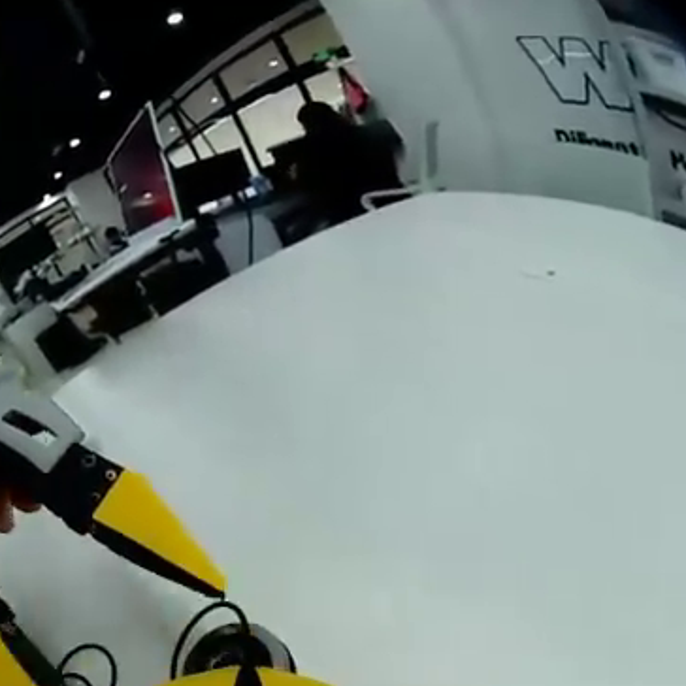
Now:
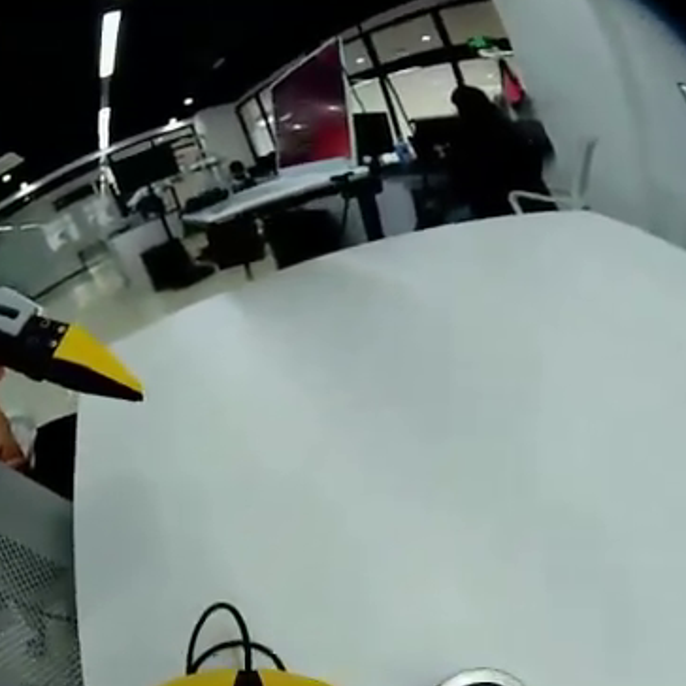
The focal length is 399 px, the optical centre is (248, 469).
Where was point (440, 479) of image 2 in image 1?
[225, 484]
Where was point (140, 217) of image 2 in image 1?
[29, 301]
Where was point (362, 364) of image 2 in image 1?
[178, 406]
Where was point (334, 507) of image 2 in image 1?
hidden
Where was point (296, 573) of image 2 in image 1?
[118, 585]
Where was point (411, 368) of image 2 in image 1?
[216, 397]
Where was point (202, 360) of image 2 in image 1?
hidden
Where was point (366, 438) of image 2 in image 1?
[172, 467]
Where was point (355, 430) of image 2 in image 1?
[164, 464]
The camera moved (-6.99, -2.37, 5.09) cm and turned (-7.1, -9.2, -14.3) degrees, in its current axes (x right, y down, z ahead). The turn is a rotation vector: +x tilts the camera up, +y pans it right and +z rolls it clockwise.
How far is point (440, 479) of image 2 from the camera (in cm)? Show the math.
Same point in image 1: (225, 484)
Lens distortion: too large to triangulate
Depth ≈ 18.3 cm
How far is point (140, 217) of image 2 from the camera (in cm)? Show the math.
Same point in image 1: (29, 301)
Lens distortion: too large to triangulate
Depth ≈ 296.3 cm
